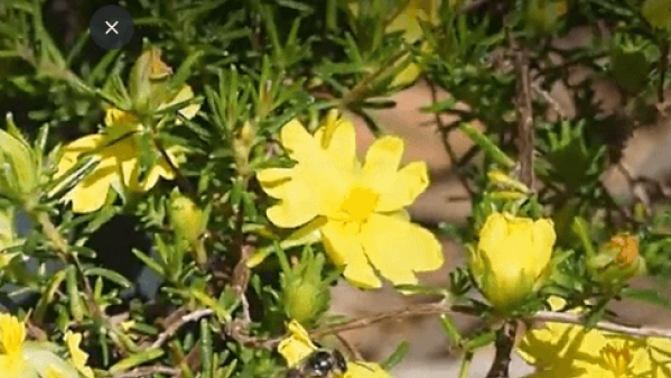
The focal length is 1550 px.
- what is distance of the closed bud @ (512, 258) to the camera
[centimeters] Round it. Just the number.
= 22
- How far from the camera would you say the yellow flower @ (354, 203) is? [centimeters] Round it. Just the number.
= 26
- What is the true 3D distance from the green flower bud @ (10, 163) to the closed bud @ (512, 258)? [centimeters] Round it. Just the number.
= 8
